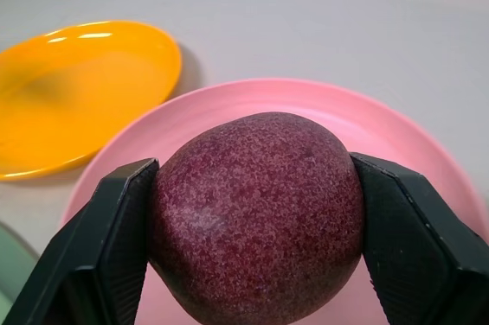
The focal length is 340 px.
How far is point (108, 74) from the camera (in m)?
0.312
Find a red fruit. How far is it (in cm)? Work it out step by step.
Location: (257, 218)
Edge pixels: (153, 221), (363, 221)
Size in pixels = 363 - 153 = 210 px
Actual size: about 5.0 cm
Distance from the camera = focal length * actual size / size in pixels = 340 * 5.0 / 210 = 8.1 cm
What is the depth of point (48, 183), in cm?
22.4
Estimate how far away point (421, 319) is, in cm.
6.4
